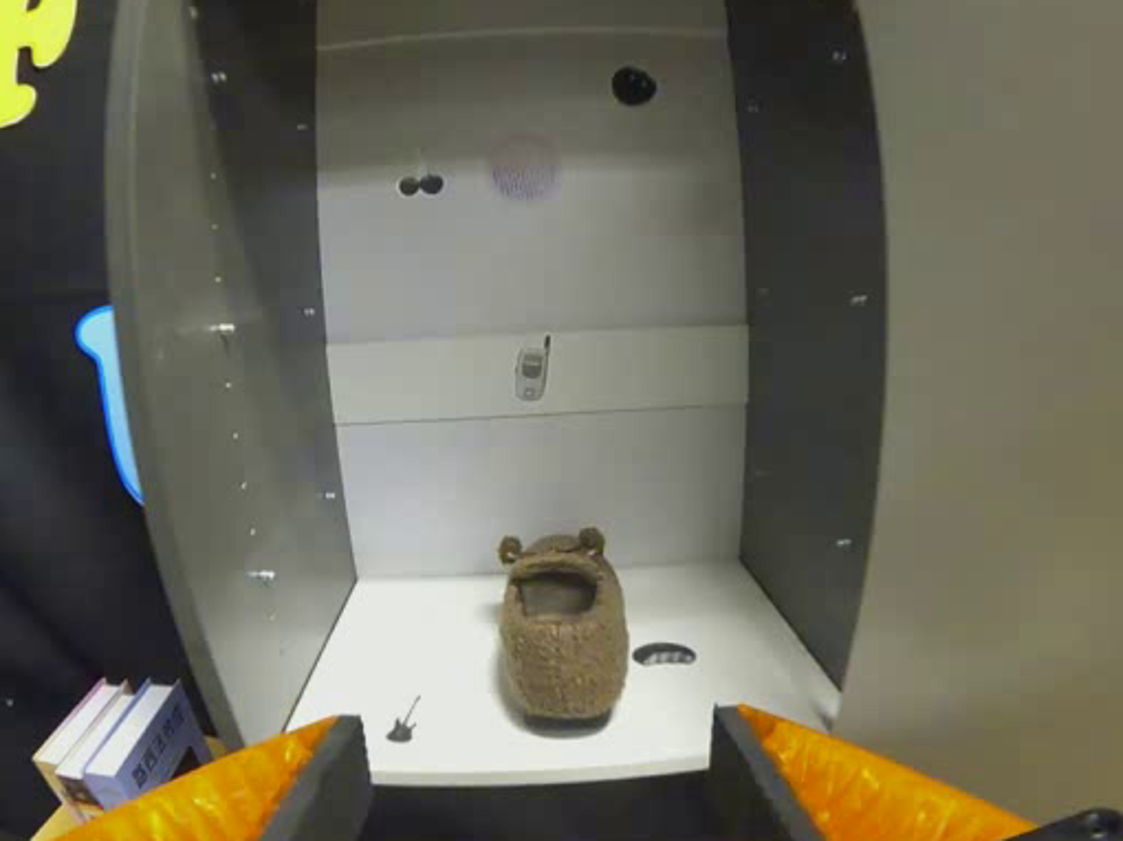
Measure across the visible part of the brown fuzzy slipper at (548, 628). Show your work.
Real size ≈ 7.3 cm
Edge pixels: (498, 628), (626, 628)
Size in pixels = 626 − 498 = 128 px
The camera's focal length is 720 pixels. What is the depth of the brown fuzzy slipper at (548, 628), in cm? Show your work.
Distance = focal length × real size / size in pixels = 720 × 7.3 / 128 = 41.1 cm
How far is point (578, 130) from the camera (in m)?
0.532
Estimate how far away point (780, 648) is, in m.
0.464
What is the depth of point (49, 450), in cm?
69.2
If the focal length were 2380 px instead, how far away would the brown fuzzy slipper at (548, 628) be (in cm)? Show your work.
Distance = focal length × real size / size in pixels = 2380 × 7.3 / 128 = 135.7 cm
